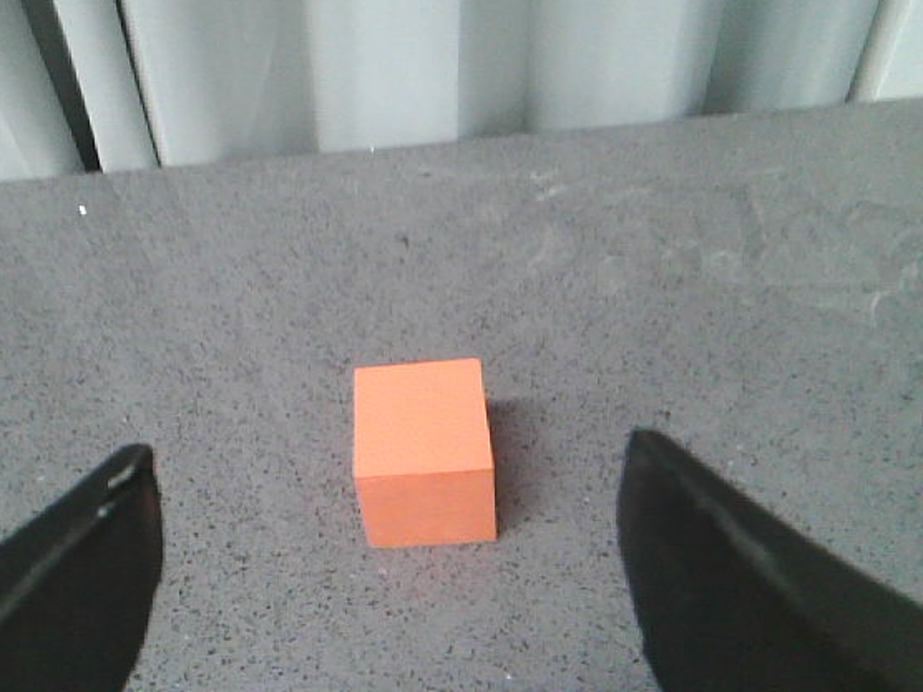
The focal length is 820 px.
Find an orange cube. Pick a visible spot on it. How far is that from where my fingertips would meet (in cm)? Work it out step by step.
Where the fingertips would meet: at (407, 498), depth ≈ 11.7 cm
Orange cube: at (422, 442), depth ≈ 34.9 cm
Forward = object depth − fingertip depth = 34.9 − 11.7 = 23.2 cm
Right of the fingertips ≈ 1.2 cm
Down from the fingertips ≈ 4.0 cm
Distance = √(forward² + right² + down²) = √(23.2² + 1.2² + 4.0²) = 23.6 cm
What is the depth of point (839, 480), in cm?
38.9
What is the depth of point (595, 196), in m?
0.56
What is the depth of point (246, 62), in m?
0.59
